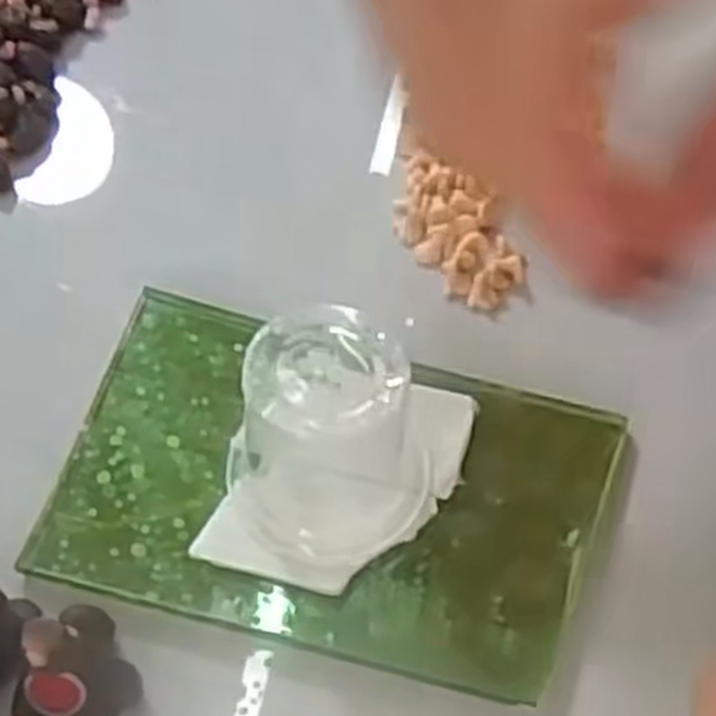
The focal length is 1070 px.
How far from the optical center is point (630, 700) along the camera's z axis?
0.606ft

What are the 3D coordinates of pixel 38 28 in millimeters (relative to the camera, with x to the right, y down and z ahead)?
(-80, -81, 278)

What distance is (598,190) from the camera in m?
0.136

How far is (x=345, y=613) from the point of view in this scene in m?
0.192

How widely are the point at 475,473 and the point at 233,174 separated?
0.302ft

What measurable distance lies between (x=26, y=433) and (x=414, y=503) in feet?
0.264

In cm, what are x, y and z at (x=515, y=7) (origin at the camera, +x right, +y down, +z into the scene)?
(1.8, -3.9, 12.9)

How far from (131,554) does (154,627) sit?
0.015 meters

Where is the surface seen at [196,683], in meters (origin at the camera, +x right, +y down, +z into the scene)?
(-0.030, 0.060, 0.191)

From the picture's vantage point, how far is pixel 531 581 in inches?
7.74

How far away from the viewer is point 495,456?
211 mm

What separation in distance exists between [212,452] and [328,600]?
1.55 inches

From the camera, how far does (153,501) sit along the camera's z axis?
0.675ft

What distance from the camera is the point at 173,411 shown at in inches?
8.53

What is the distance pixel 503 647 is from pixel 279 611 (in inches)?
1.63

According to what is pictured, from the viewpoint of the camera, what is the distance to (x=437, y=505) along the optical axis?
0.671ft

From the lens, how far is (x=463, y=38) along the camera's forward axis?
132 mm
